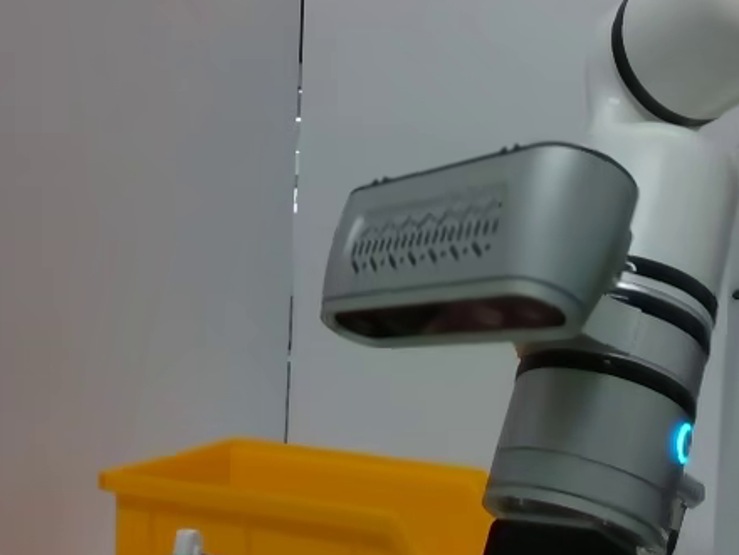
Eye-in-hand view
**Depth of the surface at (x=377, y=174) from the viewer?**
968 mm.

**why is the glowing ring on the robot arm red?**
it isn't red, it's blue

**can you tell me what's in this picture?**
a robot arm with a silvery, vented device attached hangs near an open plastic bin, with plain pale panels behind.

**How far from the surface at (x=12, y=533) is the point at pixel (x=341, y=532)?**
270 mm.

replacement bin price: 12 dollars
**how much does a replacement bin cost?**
a replacement bin costs 12 dollars.

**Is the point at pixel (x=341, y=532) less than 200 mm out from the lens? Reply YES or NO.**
NO.

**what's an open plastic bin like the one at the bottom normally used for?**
holding or storing items

